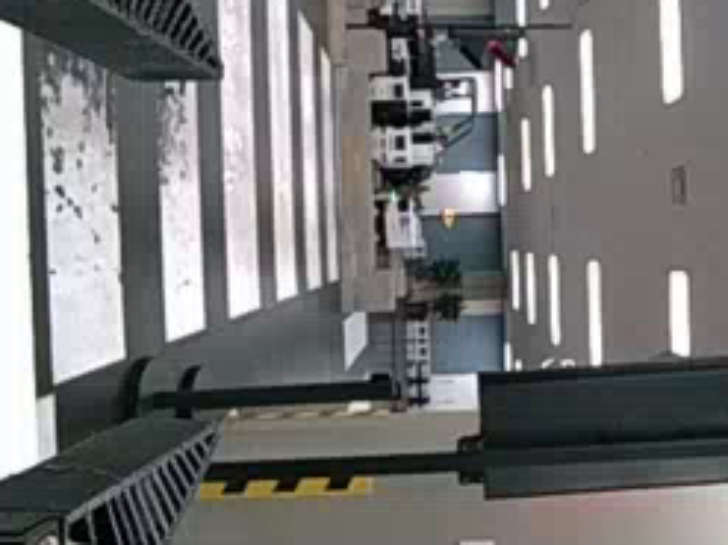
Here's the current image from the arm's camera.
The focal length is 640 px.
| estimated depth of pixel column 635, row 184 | 16.7 ft |
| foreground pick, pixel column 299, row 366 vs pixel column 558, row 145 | pixel column 299, row 366 |
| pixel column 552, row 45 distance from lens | 26.4 ft |
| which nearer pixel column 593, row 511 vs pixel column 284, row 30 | pixel column 593, row 511 |
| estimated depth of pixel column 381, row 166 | 32.8 ft |
